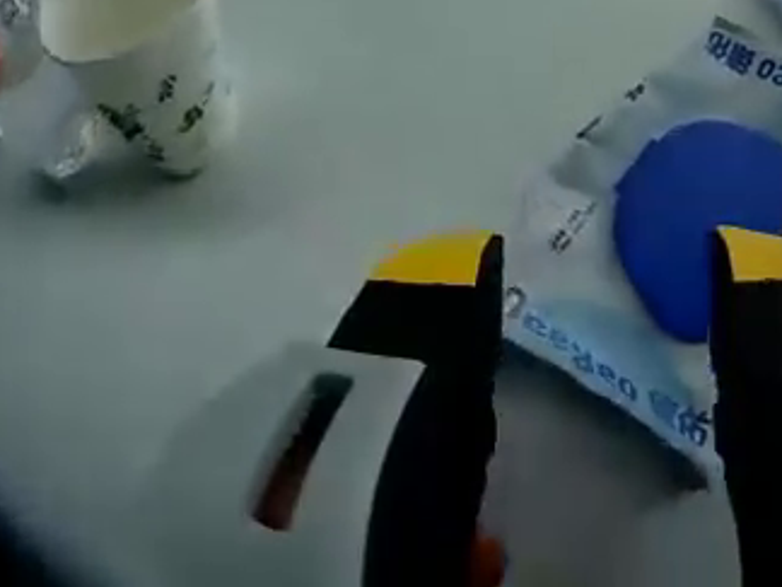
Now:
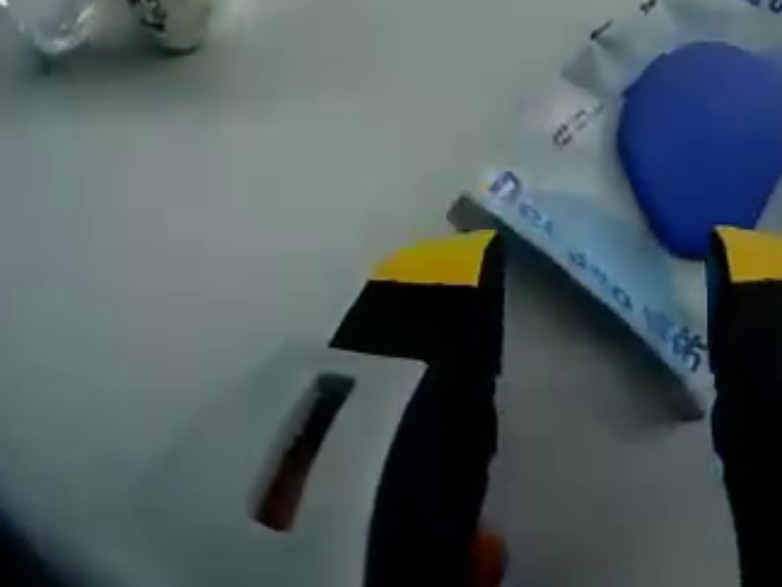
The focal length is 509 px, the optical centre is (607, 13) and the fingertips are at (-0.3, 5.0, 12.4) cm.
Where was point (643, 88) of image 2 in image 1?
[635, 178]
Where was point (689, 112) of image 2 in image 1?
[681, 195]
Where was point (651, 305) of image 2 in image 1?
[657, 387]
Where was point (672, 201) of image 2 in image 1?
[671, 288]
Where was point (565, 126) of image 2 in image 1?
[563, 231]
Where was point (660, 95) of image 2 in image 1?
[652, 182]
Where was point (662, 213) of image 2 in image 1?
[662, 302]
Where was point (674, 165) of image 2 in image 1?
[671, 251]
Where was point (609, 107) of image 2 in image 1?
[602, 204]
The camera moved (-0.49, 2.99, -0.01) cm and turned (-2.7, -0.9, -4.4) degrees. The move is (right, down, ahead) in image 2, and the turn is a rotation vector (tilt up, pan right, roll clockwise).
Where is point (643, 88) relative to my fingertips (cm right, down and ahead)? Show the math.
Same point in image 1: (635, 178)
Lens distortion: too large to triangulate
Estimated depth ≈ 20.3 cm
Right of the camera = (x - centre x) * depth / focal length = (643 - 607) * 20.3 / 509 = 1.4 cm
Down from the camera = (y - centre y) * depth / focal length = (88 - 13) * 20.3 / 509 = 3.0 cm
Offset = (right, down, depth) - fingertips = (1.4, 3.0, 20.3) - (-0.3, 5.0, 12.4) = (1.7, -2.0, 7.9) cm
Between the fingers? no
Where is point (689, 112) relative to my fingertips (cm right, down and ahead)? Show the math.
Same point in image 1: (681, 195)
Lens distortion: too large to triangulate
Estimated depth ≈ 20.0 cm
Right of the camera = (x - centre x) * depth / focal length = (689 - 607) * 20.0 / 509 = 3.2 cm
Down from the camera = (y - centre y) * depth / focal length = (112 - 13) * 20.0 / 509 = 3.9 cm
Offset = (right, down, depth) - fingertips = (3.2, 3.9, 20.0) - (-0.3, 5.0, 12.4) = (3.5, -1.1, 7.6) cm
Between the fingers? no
